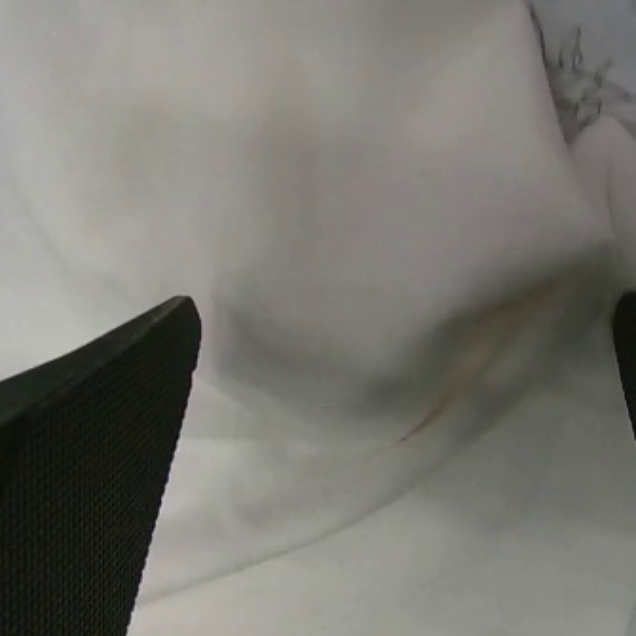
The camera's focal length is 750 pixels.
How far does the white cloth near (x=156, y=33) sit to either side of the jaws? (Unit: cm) Left 5.3 cm.
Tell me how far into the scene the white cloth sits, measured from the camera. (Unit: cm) Approx. 15.8 cm.
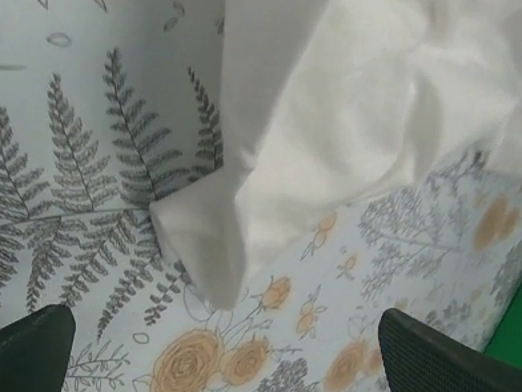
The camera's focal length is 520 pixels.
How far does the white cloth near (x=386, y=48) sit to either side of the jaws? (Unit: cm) Right 5.4 cm.
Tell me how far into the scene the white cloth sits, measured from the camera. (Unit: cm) Approx. 17.3 cm.
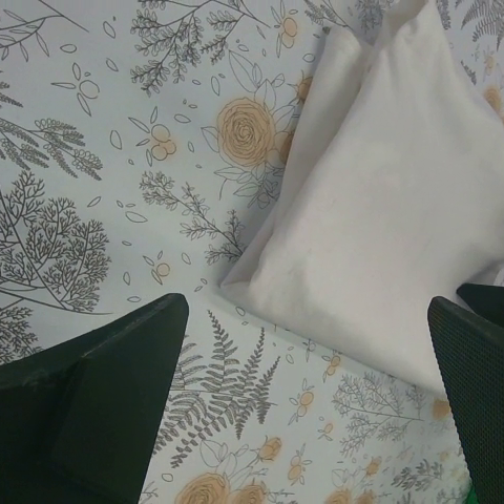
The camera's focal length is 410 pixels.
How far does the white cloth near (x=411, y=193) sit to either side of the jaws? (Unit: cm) Right 7.4 cm.
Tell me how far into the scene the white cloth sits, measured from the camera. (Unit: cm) Approx. 29.5 cm.
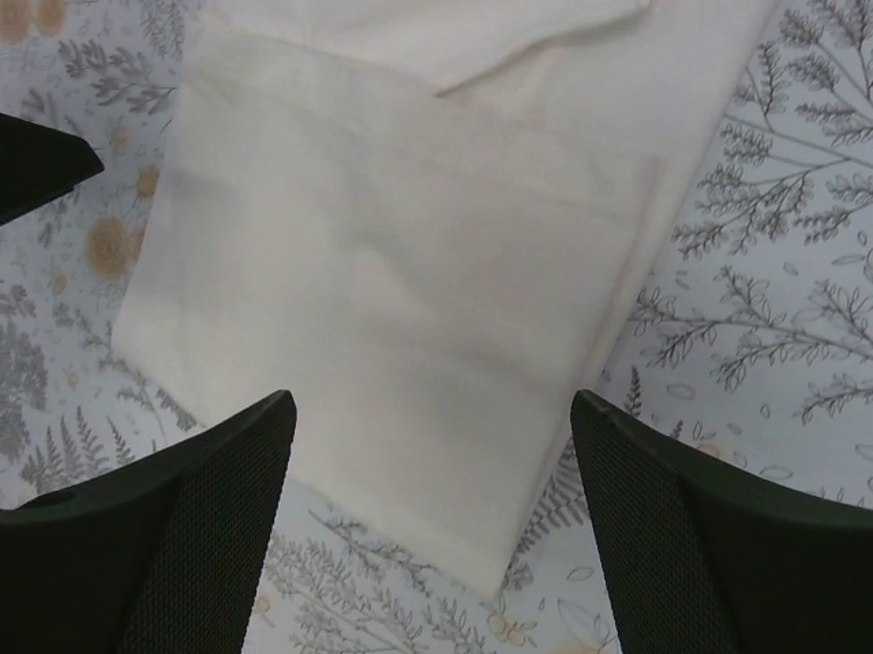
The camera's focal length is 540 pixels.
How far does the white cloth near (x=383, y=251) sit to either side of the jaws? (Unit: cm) Left 2.5 cm.
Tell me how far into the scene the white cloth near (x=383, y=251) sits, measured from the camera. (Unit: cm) Approx. 26.1 cm.
